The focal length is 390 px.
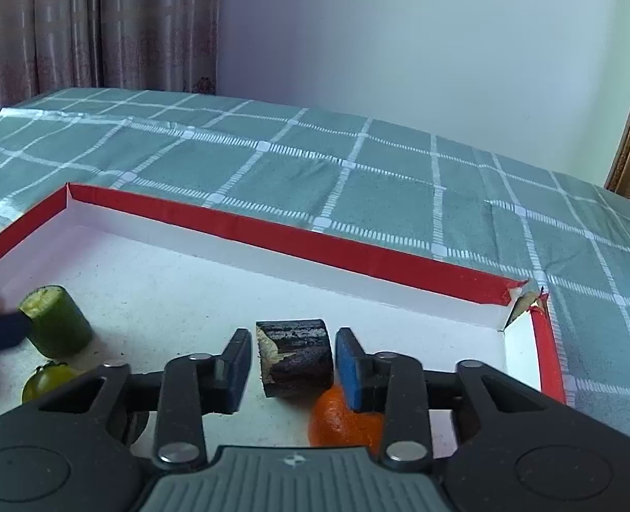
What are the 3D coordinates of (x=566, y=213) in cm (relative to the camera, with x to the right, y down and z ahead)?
(28.9, -4.6, 37.6)

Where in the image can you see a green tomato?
[49,380]

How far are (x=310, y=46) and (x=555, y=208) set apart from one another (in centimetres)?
88.0

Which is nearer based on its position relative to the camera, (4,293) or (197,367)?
(197,367)

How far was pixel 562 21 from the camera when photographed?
64.6 centimetres

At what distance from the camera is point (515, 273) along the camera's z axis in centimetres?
27.4

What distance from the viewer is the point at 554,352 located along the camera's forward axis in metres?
0.17

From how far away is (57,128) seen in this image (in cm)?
40.3

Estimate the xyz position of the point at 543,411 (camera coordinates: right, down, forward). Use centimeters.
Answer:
(4.6, 3.1, 6.3)

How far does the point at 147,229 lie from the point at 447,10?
913mm

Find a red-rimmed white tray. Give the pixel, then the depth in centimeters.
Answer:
(298, 237), 22.2 centimeters

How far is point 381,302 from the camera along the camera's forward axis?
22.5cm

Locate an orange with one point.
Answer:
(341,421)

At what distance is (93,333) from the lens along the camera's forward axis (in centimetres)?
18.2

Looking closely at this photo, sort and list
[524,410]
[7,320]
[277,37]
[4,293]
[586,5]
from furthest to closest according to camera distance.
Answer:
[277,37], [586,5], [4,293], [7,320], [524,410]

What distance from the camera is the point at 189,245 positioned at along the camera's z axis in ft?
0.78

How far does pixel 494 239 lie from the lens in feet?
1.01

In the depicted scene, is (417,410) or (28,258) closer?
(417,410)

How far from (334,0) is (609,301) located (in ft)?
3.25

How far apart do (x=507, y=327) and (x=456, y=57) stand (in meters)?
0.86
